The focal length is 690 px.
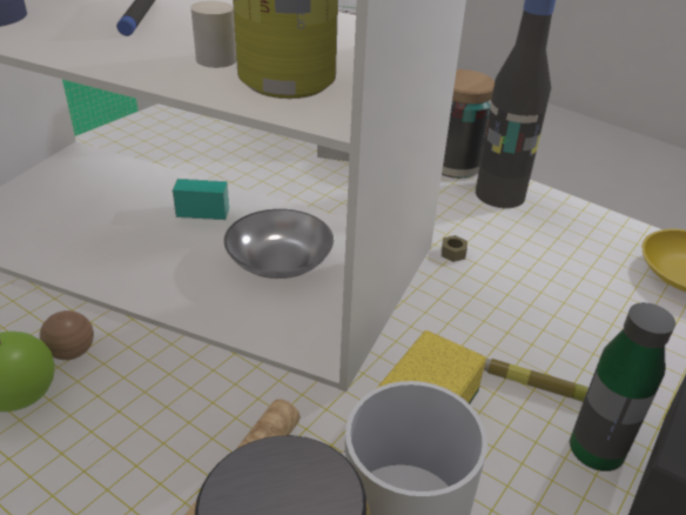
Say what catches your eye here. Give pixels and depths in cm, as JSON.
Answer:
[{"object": "nut", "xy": [454, 248], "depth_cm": 69.1}, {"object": "ball", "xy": [67, 334], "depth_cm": 54.9}, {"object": "block", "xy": [201, 199], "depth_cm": 71.4}]

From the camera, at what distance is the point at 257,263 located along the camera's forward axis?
2.182 ft

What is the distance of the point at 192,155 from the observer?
846mm

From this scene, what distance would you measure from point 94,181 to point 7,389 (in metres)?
0.33

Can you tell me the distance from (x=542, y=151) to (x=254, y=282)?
236.7cm

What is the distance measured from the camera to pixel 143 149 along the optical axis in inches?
33.57

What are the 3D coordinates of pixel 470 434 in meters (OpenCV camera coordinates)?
(0.081, 0.113, 0.432)

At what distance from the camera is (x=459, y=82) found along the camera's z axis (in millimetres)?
779

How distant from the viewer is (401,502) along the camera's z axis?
0.38 meters

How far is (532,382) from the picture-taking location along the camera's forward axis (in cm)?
55.5

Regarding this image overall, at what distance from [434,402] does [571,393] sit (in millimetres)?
160

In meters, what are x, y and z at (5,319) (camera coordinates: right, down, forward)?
(-0.288, 0.053, 0.609)

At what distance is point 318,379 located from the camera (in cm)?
55.9

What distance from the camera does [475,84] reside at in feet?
2.55
